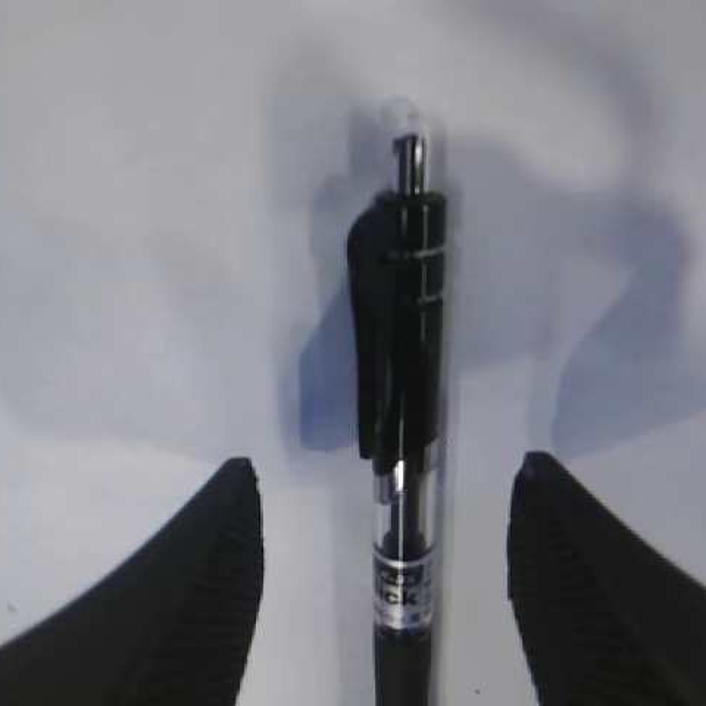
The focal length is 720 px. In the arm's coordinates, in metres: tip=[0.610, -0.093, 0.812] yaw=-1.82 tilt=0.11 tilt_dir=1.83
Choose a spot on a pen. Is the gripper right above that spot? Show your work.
Pen: pixel (403, 441)
Where the gripper would land: (380, 461)
Gap right in the picture ≈ 0.004 m
Gap up in the picture ≈ 0.004 m
Picture right, in the arm's axes = (cos(yaw), sin(yaw)) = (cos(-1.82), sin(-1.82)) = (-0.247, -0.969)
Picture up, in the arm's axes = (-sin(yaw), cos(yaw)) = (0.969, -0.247)
Move = gap right × picture right + gap up × picture up = 0.004 × (-0.247, -0.969) + 0.004 × (0.969, -0.247) = (0.003, -0.005) m
Target = tip + move = (0.610, -0.093) + (0.003, -0.005) = (0.613, -0.098) m
Length of the move = √(0.003² + (-0.005)²) = 0.006 m
Lined up (within 0.02 m)? 0.006 < 0.02, so yes
